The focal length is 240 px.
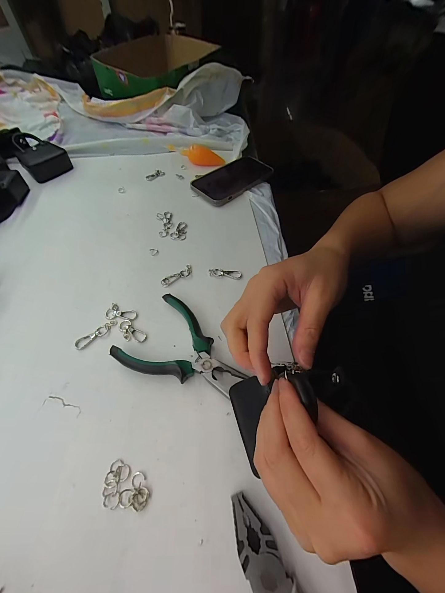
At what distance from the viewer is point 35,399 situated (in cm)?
25.1

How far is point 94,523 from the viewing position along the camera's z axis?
0.199 m

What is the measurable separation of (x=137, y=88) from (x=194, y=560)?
2.760 ft

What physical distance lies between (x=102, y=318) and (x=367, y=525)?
0.300 meters

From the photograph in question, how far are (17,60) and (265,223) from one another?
1.218 metres

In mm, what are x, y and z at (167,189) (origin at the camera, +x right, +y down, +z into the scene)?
(-107, -207, 471)

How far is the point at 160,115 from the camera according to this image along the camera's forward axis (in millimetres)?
569

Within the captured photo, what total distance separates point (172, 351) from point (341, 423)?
7.29 inches

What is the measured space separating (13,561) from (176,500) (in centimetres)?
12.7

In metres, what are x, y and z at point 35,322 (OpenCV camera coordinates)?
(-0.232, 0.032, 0.301)

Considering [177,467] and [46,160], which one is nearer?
[177,467]

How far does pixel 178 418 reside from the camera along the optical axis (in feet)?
0.805

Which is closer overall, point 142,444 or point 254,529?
point 254,529

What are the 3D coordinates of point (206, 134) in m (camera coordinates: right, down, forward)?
(-0.035, -0.366, 0.548)

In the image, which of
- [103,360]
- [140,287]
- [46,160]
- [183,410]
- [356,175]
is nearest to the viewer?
[183,410]

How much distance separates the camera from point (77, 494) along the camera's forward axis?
0.691 ft

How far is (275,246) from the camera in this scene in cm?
37.3

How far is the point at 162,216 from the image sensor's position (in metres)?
0.413

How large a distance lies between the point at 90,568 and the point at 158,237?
36.4 cm

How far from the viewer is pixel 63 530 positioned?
197 millimetres

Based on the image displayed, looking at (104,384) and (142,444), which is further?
(104,384)

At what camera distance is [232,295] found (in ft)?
1.072

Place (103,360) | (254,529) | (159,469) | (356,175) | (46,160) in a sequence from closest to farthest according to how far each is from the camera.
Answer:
(254,529) < (159,469) < (103,360) < (46,160) < (356,175)
